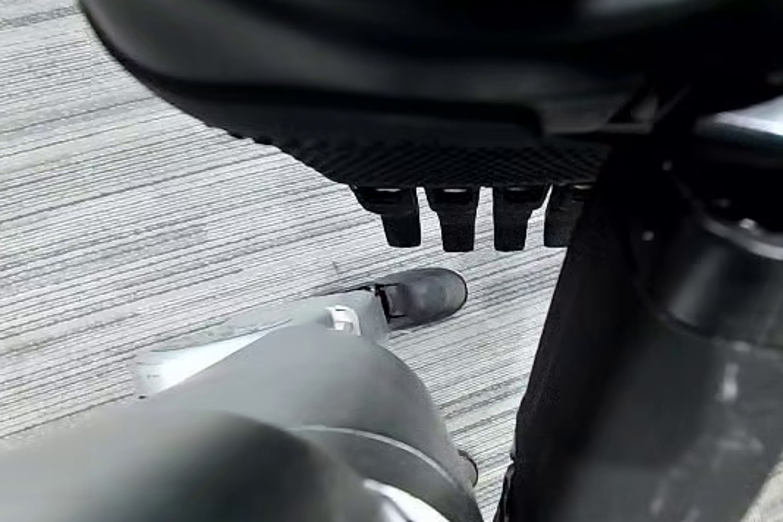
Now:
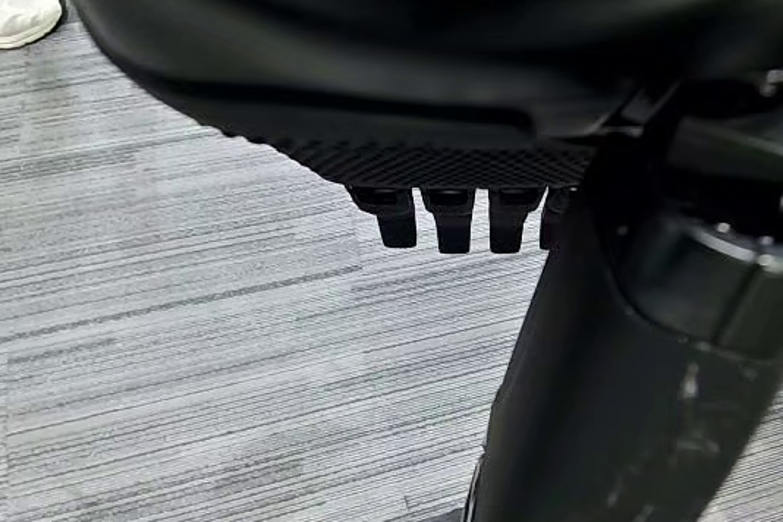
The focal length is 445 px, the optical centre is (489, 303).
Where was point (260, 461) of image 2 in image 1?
[152, 226]
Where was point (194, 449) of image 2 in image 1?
[63, 214]
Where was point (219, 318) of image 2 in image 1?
[52, 49]
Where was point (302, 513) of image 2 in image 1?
[218, 280]
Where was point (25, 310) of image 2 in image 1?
out of view
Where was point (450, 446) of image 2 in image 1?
hidden
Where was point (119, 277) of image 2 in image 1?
out of view
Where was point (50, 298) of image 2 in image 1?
out of view
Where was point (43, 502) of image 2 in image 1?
out of view
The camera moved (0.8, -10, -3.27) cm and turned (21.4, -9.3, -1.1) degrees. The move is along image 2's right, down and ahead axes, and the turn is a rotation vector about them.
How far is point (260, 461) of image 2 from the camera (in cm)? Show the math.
Same point in image 1: (152, 226)
Lens distortion: small
Corrected for the turn = (152, 226) rotated by (-21.4, 9.3, 1.1) degrees = (253, 389)
Shift in y = 389 - 461 = -72 px
Pixels from centre = 389 - 303 = 86 px
Depth = (focal length × move down - pixels from centre × move ahead) / shift = (445 × (-10) - 86 × (-3.27)) / (-72) = (-4450 - (-281.22)) / (-72) = -4168.78 / (-72) = 57.9 cm
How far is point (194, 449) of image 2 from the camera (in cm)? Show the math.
Same point in image 1: (63, 214)
Lens distortion: small
Corrected for the turn = (63, 214) rotated by (-21.4, 9.3, 1.1) degrees = (186, 377)
Shift in y = 377 - 449 = -72 px
Pixels from centre = 377 - 303 = 74 px
Depth = (focal length × move down - pixels from centre × move ahead) / shift = (445 × (-10) - 74 × (-3.27)) / (-72) = (-4450 - (-241.98)) / (-72) = -4208.02 / (-72) = 58.4 cm
